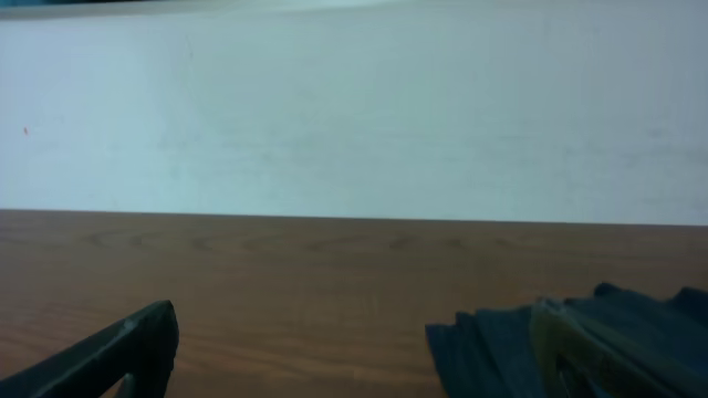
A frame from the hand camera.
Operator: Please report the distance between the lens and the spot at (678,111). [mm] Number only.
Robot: 529
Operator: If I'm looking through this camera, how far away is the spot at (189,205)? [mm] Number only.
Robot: 689
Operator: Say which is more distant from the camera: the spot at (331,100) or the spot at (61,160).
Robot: spot at (61,160)
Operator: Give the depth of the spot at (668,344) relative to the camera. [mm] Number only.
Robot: 326
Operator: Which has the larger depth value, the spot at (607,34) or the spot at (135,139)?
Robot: spot at (135,139)
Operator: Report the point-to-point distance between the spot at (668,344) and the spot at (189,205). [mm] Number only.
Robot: 712
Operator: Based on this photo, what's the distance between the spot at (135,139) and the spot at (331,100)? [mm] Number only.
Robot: 371
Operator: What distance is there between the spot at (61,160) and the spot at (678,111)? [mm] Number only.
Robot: 1061
